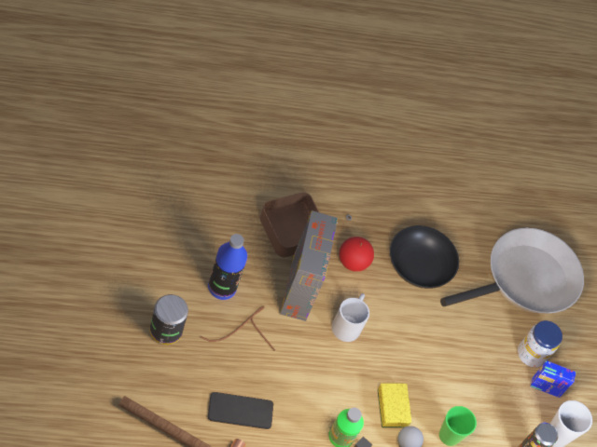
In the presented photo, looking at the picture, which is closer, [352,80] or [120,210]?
[120,210]

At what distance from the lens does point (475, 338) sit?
2987 millimetres

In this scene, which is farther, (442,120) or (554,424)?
(442,120)

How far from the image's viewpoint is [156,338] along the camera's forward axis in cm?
279.9

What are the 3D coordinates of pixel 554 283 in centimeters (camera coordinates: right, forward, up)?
(63.3, 311.2, -14.9)

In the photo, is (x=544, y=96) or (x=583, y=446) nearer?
(x=583, y=446)

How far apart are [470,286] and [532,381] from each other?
27.7 centimetres

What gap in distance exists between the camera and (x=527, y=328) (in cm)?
303.2

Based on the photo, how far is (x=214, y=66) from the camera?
3.262 m

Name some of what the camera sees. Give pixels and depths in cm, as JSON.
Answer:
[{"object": "cup", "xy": [571, 422], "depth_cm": 287.1}, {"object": "box", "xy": [552, 379], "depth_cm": 289.2}]

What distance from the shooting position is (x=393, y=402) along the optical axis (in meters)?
2.816

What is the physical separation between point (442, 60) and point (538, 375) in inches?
38.24

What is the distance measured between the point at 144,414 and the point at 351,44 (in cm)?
123.3

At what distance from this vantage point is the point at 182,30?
3305 millimetres

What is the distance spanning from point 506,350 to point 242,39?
3.525 feet

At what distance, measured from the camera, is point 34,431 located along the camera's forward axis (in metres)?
2.648

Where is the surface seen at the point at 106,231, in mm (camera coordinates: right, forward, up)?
(-447, 2939, -19)

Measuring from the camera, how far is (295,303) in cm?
285.9
